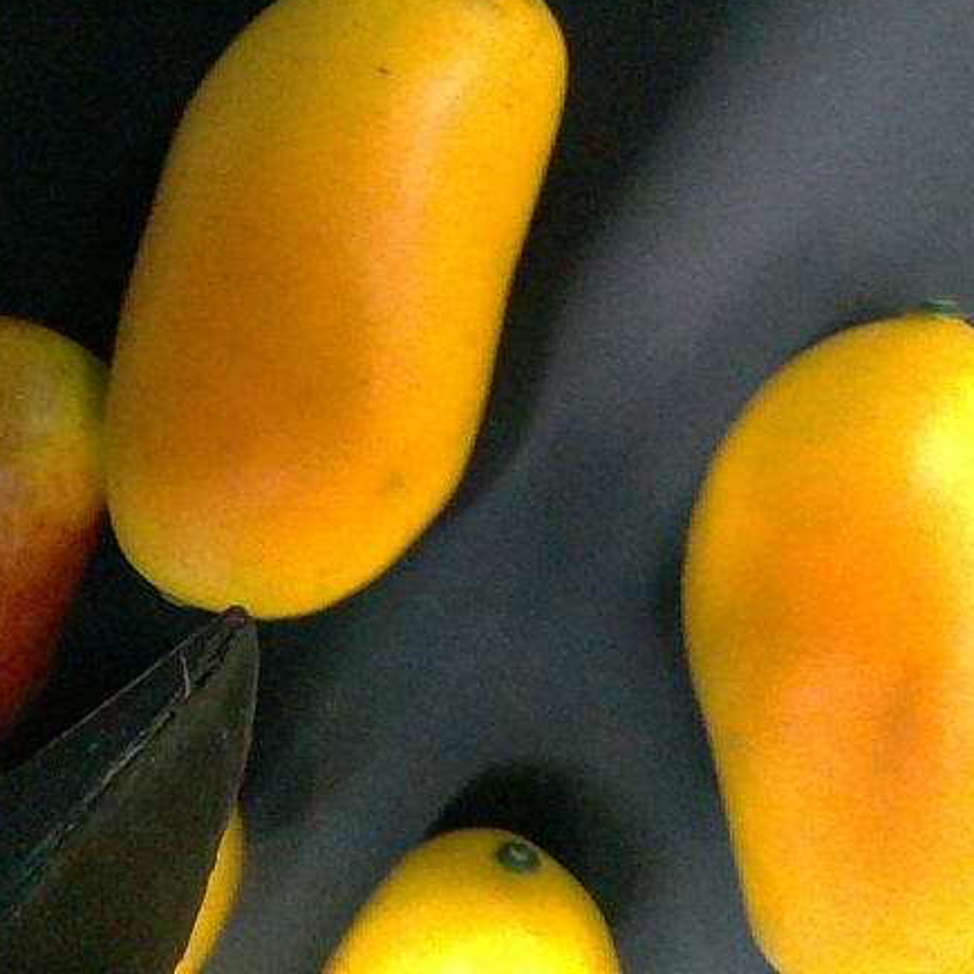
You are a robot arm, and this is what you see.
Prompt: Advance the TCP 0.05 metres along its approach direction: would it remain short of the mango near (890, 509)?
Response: no

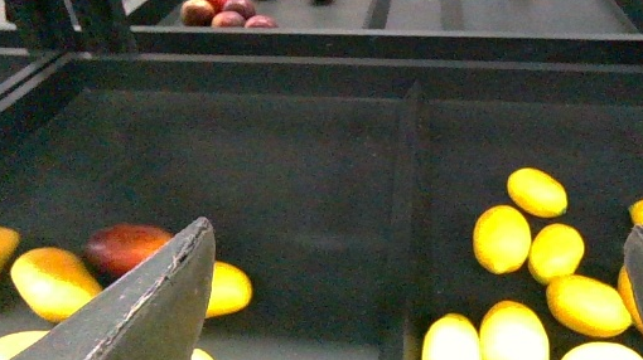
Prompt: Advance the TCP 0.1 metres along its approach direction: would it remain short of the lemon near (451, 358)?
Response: yes

